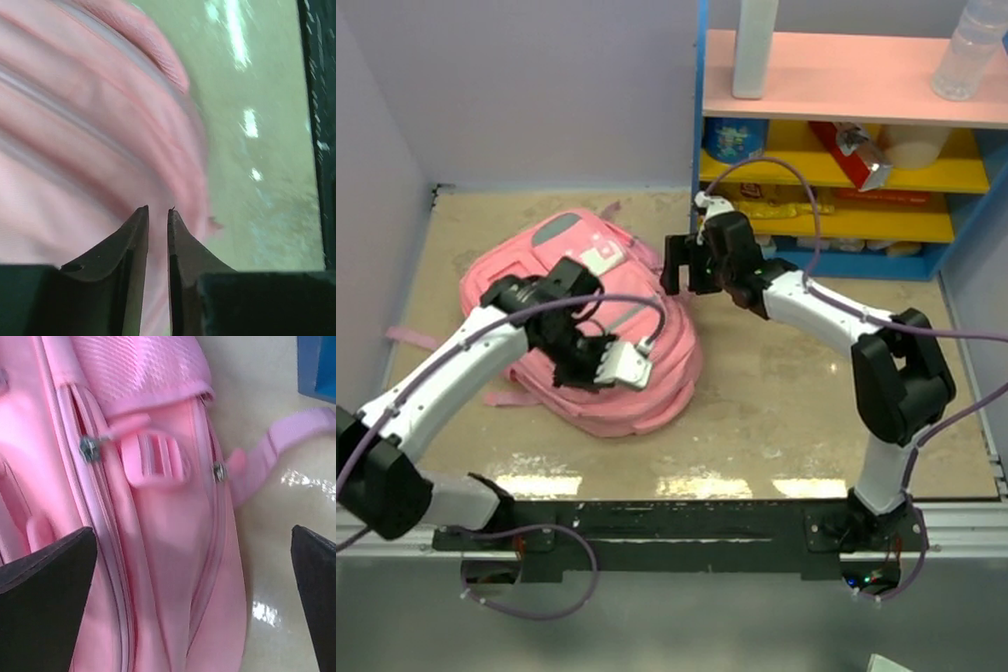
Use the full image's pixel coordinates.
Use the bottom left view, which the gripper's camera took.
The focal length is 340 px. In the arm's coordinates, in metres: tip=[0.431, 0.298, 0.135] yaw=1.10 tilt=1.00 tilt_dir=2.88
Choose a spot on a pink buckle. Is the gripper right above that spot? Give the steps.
Pink buckle: at (155, 458)
Going straight down, the gripper lands at: (220, 531)
Error right in the picture ≈ -0.019 m
Error up in the picture ≈ 0.035 m
Picture right, in the arm's axes = (cos(yaw), sin(yaw)) = (cos(1.10), sin(1.10)) = (0.454, 0.891)
Picture up, in the arm's axes = (-sin(yaw), cos(yaw)) = (-0.891, 0.454)
Move = error right × picture right + error up × picture up = -0.019 × (0.454, 0.891) + 0.035 × (-0.891, 0.454) = (-0.040, -0.001) m
Goal = tip + move = (0.431, 0.298) + (-0.040, -0.001) = (0.391, 0.297) m
Length of the move = √((-0.040)² + (-0.001)²) = 0.040 m
Lined up (within 0.02 m)? 0.040 ≥ 0.02, so no
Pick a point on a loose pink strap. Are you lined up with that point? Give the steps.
Loose pink strap: at (299, 429)
Going straight down, the gripper lands at: (220, 531)
Error right in the picture ≈ 0.047 m
Error up in the picture ≈ 0.071 m
Picture right, in the arm's axes = (cos(yaw), sin(yaw)) = (cos(1.10), sin(1.10)) = (0.454, 0.891)
Picture up, in the arm's axes = (-sin(yaw), cos(yaw)) = (-0.891, 0.454)
Move = error right × picture right + error up × picture up = 0.047 × (0.454, 0.891) + 0.071 × (-0.891, 0.454) = (-0.042, 0.074) m
Goal = tip + move = (0.431, 0.298) + (-0.042, 0.074) = (0.389, 0.372) m
Length of the move = √((-0.042)² + 0.074²) = 0.085 m
Lined up (within 0.02 m)? 0.085 ≥ 0.02, so no
